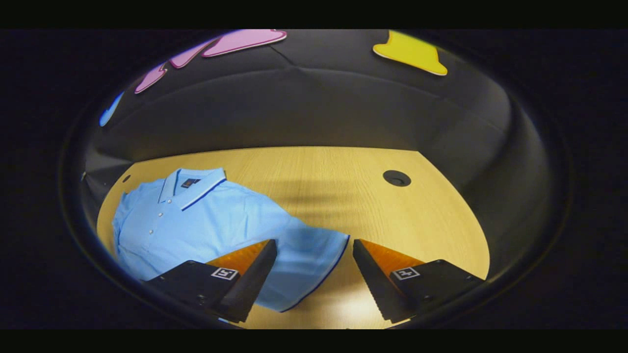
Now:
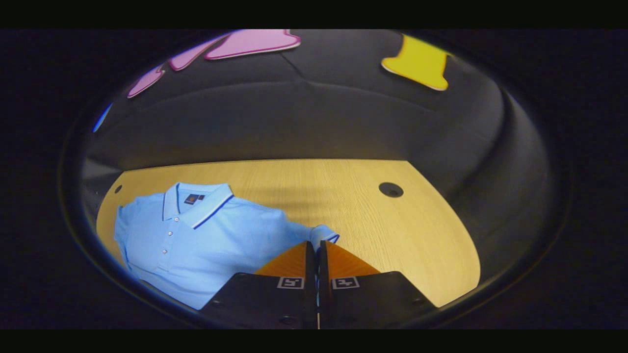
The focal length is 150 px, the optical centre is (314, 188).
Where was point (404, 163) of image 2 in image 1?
[414, 152]
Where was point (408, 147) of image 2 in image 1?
[416, 136]
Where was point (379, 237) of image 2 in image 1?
[378, 228]
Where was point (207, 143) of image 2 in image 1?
[211, 134]
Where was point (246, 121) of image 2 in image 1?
[246, 111]
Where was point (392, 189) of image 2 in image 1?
[397, 178]
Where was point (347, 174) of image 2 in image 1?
[349, 161]
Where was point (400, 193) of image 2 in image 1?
[407, 182]
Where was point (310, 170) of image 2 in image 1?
[310, 157]
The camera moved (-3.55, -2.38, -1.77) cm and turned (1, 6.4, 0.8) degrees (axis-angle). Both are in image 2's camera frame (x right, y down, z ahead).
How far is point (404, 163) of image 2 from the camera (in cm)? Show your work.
Match in image 1: (414, 152)
Lens distortion: too large to triangulate
Estimated depth: about 37.8 cm
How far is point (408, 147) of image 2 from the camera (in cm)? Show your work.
Match in image 1: (416, 136)
Lens distortion: too large to triangulate
Estimated depth: about 35.9 cm
